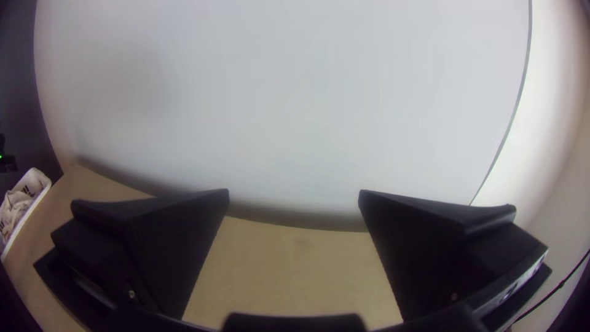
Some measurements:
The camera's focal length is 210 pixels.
Along the camera's viewing axis, the spot at column 412, row 88 is 39.3 centimeters out.
The spot at column 193, row 187 appears at a camera distance of 57.1 centimeters.
In this image, the depth of the spot at column 364, row 111 is roughly 42.7 centimeters.
Of the spot at column 306, row 170 and the spot at column 291, row 240, the lower depth value goes to the spot at column 291, row 240.
